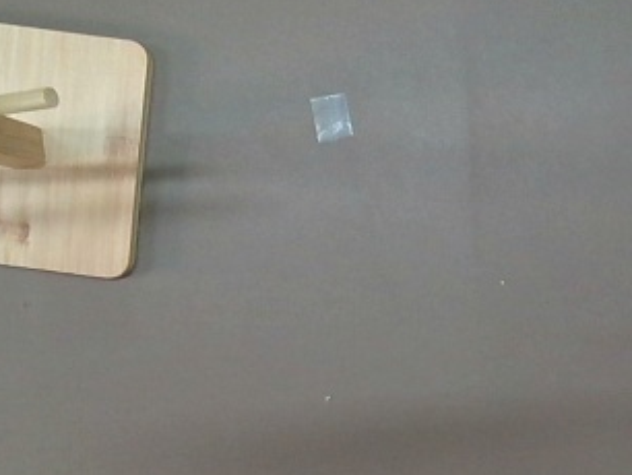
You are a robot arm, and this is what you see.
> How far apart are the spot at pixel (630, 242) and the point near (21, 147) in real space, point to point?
411 millimeters
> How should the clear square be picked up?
Gently, pinching it by an edge.
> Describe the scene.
A plain grey surface fills most of the view, with a light wooden board with rounded corners partly visible at the left edge. Wooden pieces, including a round peg, stick up from the board. A small, shiny, clear square lies on the surface, along with a couple of tiny pale specks.
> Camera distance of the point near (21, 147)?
557 millimeters
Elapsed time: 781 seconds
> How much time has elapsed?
781 seconds
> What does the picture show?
A grey surface with part of a wooden board carrying a peg on the left and a small transparent square near the top middle.
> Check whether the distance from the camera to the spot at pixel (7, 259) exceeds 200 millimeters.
yes
